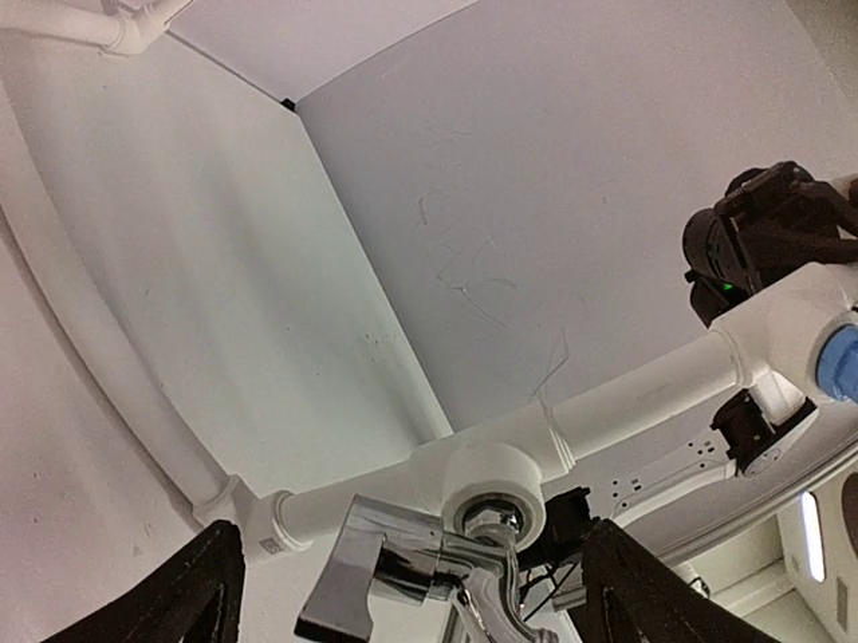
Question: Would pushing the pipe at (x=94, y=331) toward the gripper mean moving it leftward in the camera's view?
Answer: No.

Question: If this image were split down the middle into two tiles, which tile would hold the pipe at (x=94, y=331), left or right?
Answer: Left.

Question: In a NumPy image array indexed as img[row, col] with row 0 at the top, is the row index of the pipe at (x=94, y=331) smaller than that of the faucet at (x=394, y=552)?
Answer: Yes.

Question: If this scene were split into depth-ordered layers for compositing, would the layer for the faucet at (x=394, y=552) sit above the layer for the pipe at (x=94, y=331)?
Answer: Yes.

